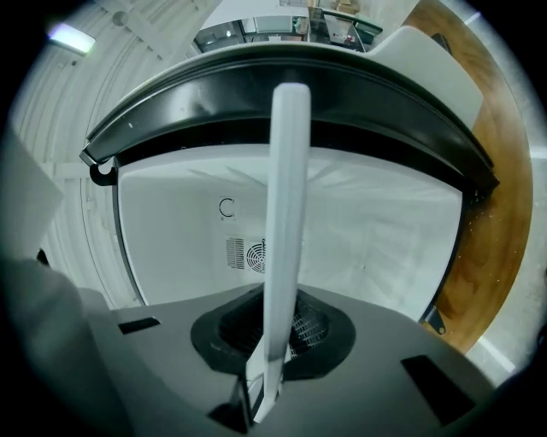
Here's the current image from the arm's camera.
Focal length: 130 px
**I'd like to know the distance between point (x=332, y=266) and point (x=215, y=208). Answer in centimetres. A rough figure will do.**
35

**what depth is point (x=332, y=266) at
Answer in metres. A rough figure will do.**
0.32

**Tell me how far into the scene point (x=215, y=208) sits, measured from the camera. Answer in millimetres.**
315

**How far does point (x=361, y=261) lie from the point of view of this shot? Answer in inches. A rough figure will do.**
11

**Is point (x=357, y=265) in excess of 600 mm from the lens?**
No.

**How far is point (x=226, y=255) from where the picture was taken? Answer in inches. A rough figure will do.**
13

